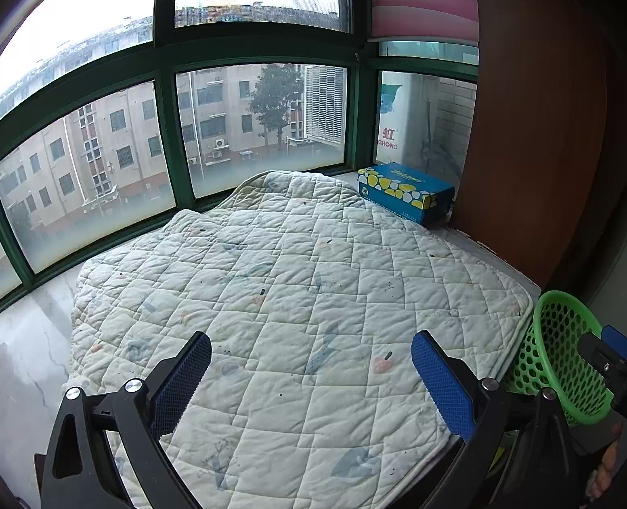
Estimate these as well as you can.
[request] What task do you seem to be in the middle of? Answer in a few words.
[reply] Spreading or folding a quilted mat
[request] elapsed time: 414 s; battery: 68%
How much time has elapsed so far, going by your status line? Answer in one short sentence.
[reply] 414 seconds have elapsed.
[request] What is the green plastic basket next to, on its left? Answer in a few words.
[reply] The pale quilted mat
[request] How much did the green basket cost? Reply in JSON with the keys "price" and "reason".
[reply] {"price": null, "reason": "The photo doesn't show what the basket cost, so I can't tell."}
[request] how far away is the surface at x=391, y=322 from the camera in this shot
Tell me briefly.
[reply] I'd estimate 13.4 inches.
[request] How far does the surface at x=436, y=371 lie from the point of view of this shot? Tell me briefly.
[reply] I'd estimate 3.3 inches.
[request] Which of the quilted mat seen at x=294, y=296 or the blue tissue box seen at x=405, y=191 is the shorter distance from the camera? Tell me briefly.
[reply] The quilted mat, I think.
